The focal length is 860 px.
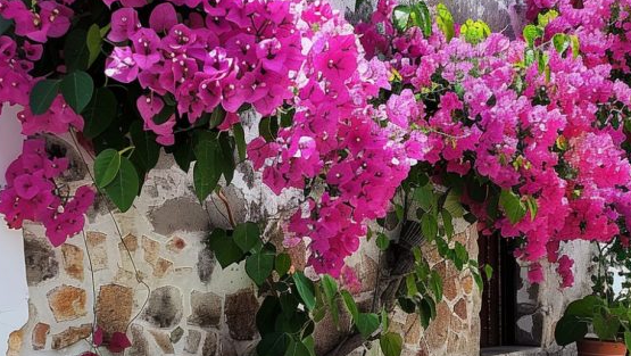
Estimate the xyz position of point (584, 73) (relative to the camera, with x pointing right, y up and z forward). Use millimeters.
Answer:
(1728, 671, 5444)

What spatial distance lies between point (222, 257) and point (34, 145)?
1.00 m

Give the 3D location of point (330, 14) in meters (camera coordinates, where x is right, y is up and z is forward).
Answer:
(0.05, 0.55, 2.89)

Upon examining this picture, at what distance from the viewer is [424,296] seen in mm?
4453

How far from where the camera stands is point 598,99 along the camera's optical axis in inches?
214

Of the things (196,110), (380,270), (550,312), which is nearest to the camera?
(196,110)

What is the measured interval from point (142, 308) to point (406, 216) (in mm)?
1892

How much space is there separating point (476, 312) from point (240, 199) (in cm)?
244

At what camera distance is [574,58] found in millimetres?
5015

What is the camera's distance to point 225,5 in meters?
2.32

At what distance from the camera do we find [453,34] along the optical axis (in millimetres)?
4929

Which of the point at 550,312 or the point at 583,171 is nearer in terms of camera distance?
the point at 583,171

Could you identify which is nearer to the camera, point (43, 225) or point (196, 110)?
point (196, 110)

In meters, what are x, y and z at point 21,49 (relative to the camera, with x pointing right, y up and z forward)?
(-0.82, 0.36, 2.43)

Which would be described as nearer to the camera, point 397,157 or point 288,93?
point 288,93

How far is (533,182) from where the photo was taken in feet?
14.5

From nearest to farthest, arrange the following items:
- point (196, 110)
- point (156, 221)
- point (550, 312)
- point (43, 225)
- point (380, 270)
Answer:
1. point (196, 110)
2. point (43, 225)
3. point (156, 221)
4. point (380, 270)
5. point (550, 312)

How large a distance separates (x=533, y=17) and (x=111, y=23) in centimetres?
443

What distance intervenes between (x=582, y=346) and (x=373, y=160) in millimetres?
3784

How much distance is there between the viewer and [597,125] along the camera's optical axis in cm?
583

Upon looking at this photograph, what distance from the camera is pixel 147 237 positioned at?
10.8 feet

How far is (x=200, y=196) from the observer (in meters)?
2.65

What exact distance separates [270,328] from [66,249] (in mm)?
961
